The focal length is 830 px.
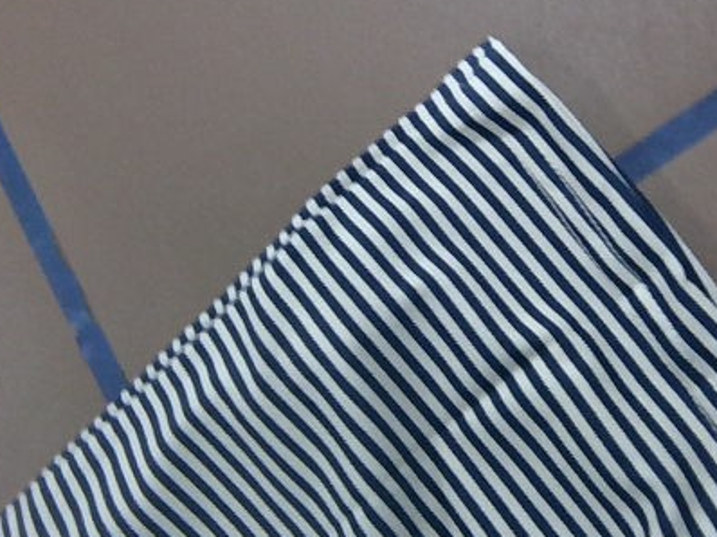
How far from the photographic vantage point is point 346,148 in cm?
26.4

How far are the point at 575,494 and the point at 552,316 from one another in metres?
0.048

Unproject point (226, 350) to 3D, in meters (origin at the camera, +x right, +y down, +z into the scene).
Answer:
(-0.039, 0.025, 0.254)

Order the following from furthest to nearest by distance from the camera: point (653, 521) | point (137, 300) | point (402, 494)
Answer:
point (137, 300)
point (402, 494)
point (653, 521)

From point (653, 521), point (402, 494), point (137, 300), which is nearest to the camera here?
point (653, 521)

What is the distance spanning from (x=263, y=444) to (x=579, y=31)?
6.06 inches

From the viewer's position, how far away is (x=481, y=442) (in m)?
0.227

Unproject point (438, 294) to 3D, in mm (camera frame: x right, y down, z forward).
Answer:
(23, 7, 234)

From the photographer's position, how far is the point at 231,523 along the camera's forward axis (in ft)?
0.824

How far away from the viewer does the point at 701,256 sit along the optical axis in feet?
0.733

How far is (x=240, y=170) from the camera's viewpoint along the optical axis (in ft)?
0.904

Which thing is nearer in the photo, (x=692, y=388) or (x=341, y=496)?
(x=692, y=388)

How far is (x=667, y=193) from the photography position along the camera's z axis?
0.752 ft

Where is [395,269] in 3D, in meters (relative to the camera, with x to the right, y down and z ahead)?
(0.011, 0.000, 0.239)

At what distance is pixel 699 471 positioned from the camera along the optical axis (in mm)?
204

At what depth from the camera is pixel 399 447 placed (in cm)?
23.5

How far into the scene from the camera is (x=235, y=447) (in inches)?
9.78

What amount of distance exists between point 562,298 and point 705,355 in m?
0.040

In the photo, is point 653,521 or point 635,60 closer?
point 653,521

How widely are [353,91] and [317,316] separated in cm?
7.5

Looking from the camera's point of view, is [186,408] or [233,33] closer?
[186,408]

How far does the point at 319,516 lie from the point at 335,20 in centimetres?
15.5

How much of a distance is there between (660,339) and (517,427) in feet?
0.147
